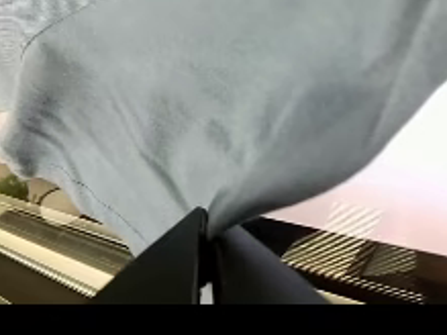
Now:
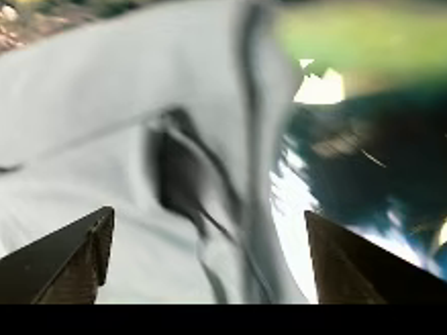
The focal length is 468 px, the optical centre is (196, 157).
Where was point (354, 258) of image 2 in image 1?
on the gripper
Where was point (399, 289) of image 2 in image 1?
on the gripper
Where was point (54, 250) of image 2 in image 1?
on the gripper
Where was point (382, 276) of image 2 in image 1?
on the gripper
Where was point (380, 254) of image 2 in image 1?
on the gripper
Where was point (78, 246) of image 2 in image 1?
on the gripper
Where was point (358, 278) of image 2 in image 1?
on the gripper
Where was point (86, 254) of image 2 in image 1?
on the gripper
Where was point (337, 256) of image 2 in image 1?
on the gripper
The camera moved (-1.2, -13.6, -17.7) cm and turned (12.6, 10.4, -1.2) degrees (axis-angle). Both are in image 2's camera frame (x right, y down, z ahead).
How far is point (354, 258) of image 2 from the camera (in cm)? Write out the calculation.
In image 1: it moves with the camera, so can't triangulate
Depth by eye ≈ 12.6 cm
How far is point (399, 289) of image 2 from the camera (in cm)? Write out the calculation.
In image 1: it moves with the camera, so can't triangulate
Depth by eye ≈ 10.8 cm
